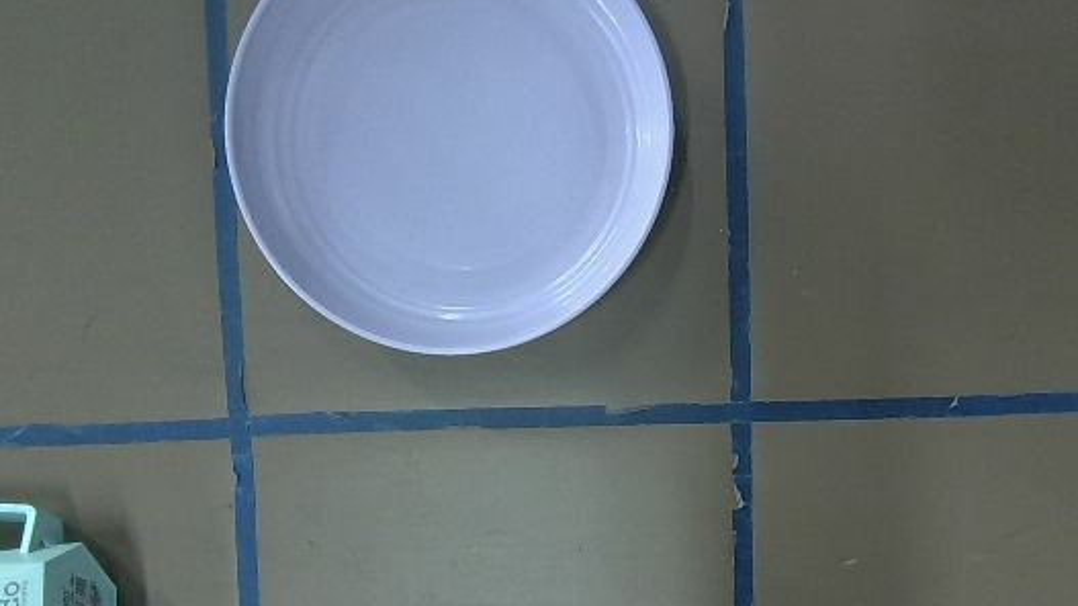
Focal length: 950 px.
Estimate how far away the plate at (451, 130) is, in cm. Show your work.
Physical size ≈ 20.3 cm
Opposite edges: (226, 137), (674, 137)
Size in pixels = 674 - 226 = 448 px
Distance from the camera = focal length × physical size / size in pixels = 950 × 20.3 / 448 = 43.0 cm
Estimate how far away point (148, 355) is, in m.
0.460
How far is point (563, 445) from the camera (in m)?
0.460
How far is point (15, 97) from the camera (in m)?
0.452
